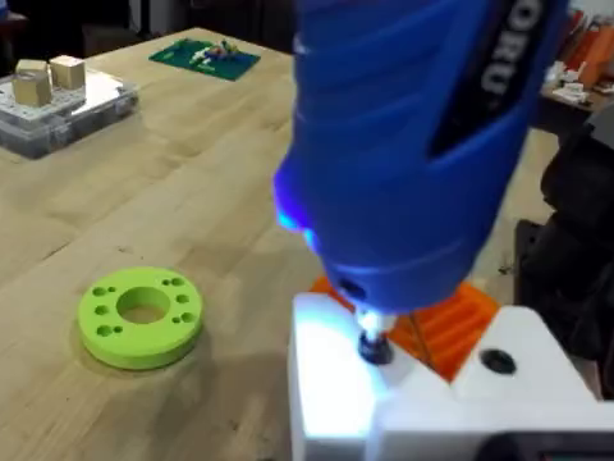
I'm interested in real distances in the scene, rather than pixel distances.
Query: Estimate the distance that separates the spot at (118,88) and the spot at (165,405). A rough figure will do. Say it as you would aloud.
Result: nineteen inches
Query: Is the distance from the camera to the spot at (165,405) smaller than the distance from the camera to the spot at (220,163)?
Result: yes
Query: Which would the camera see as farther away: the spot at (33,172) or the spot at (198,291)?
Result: the spot at (33,172)
